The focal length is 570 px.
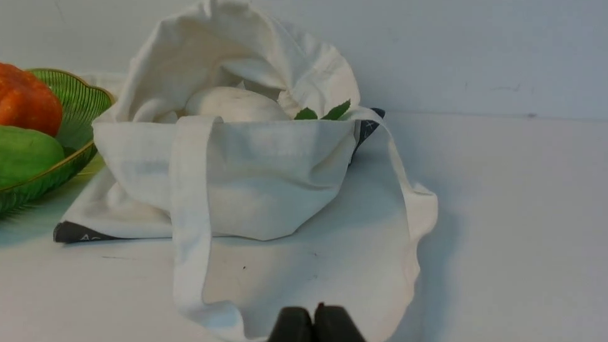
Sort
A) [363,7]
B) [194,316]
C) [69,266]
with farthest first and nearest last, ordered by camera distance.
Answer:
[363,7], [69,266], [194,316]

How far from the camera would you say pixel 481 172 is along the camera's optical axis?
481mm

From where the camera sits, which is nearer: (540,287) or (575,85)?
(540,287)

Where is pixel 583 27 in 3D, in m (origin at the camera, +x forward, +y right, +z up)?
(0.513, 0.244, 0.125)

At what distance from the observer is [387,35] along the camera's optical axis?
535 millimetres

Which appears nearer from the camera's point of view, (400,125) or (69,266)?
(69,266)

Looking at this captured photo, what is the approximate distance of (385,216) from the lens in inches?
16.66

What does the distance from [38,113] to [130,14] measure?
14.6cm

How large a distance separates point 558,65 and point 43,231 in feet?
1.518

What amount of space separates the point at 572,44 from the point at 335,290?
0.336 meters

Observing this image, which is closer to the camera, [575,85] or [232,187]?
[232,187]

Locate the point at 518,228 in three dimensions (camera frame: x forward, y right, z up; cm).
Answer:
(41.4, 15.4, -4.2)

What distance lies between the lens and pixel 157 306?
33.5cm

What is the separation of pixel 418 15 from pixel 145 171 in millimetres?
289

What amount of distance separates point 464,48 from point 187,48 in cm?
25.3

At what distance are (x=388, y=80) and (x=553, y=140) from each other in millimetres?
161

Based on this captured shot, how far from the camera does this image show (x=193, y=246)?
1.002 ft

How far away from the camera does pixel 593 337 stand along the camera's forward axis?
327mm

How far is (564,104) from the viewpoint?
55.9 centimetres

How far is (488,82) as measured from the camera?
55.3 cm

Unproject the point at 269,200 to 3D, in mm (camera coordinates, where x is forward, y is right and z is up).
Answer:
(380, -23, -20)

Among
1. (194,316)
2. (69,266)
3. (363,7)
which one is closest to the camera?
(194,316)

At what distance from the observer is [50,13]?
0.549m
